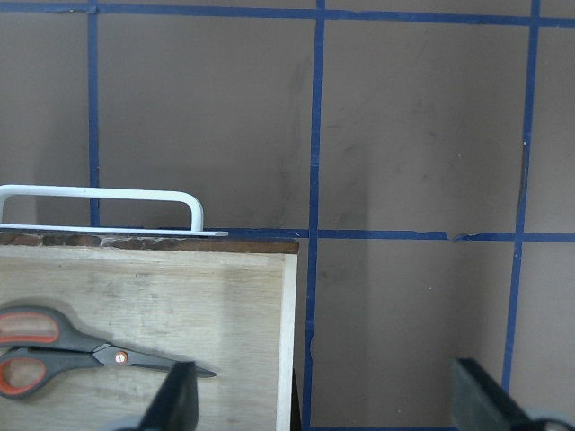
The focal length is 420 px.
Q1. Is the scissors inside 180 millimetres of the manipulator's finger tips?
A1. No.

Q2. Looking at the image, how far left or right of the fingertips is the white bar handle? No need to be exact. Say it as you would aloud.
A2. Left by two hundred twenty-eight millimetres.

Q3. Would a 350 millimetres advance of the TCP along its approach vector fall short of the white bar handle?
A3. No.

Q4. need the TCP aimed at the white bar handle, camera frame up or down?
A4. Up.

